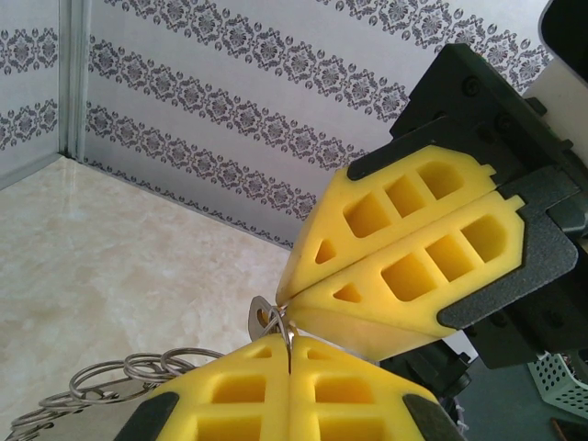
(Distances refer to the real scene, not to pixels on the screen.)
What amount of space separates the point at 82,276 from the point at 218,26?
18.73 inches

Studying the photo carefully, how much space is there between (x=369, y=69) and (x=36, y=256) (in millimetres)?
615

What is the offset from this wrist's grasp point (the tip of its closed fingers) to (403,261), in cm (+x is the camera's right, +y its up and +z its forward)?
(2.9, 2.4, 0.0)

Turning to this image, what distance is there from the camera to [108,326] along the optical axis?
1.611 feet

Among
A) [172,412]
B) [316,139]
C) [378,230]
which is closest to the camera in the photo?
[172,412]

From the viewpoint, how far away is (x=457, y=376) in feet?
1.504

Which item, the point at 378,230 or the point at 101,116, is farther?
the point at 101,116

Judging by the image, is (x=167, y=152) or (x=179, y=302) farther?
(x=167, y=152)

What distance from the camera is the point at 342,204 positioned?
0.318ft

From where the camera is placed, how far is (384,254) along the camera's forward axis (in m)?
0.092

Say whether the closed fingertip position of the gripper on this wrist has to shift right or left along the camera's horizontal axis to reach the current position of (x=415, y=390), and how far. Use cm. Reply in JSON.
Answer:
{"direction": "right", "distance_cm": 2.3}

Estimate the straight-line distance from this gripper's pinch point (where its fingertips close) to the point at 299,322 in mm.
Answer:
9

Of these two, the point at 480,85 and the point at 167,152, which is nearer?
the point at 480,85

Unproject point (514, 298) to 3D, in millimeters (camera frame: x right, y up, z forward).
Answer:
(55, -18, 86)

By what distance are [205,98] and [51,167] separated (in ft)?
1.095

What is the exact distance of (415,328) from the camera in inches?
3.39

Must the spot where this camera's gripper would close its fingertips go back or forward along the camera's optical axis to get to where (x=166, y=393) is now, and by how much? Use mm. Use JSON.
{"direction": "back", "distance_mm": 29}

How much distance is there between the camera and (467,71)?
0.378 ft

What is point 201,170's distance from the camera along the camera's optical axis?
2.593 ft

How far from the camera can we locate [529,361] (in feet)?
0.408

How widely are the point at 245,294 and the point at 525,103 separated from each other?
558 mm

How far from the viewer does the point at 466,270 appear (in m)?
0.091

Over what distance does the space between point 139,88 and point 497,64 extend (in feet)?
2.153

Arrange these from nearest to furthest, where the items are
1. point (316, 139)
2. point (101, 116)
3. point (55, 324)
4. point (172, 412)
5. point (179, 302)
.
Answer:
point (172, 412)
point (55, 324)
point (179, 302)
point (316, 139)
point (101, 116)

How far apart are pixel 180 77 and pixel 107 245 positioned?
0.344 m

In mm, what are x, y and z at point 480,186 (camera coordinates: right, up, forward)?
(52, 10, 97)

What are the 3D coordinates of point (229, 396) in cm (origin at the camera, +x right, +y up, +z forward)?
(-1.2, -3.5, 7.3)
